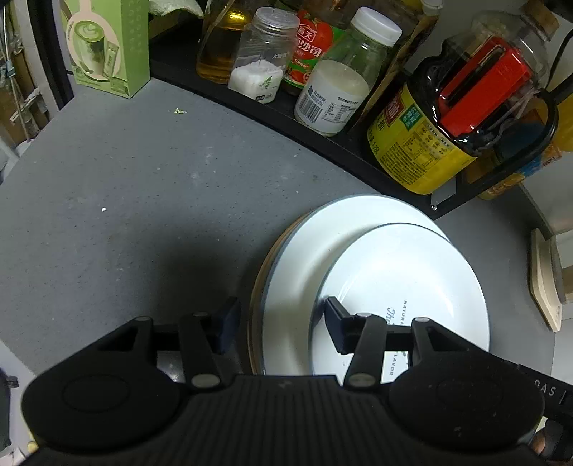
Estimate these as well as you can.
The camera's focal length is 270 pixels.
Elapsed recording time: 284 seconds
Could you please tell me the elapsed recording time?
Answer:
284 seconds
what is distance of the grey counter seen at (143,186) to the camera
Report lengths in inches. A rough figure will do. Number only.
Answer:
7
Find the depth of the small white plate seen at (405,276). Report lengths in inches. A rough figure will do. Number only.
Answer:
8
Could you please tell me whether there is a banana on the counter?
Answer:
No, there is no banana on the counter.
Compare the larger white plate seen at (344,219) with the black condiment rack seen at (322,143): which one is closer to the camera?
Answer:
larger white plate
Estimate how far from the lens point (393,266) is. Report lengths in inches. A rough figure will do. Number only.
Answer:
7
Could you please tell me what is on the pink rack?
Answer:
The rack is actually black, and it holds bottles and jars.
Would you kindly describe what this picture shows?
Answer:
A black gripper is positioned over two stacked white plates on a grey counter, with a black rack of bottles and jars behind them and a green box at the upper left.
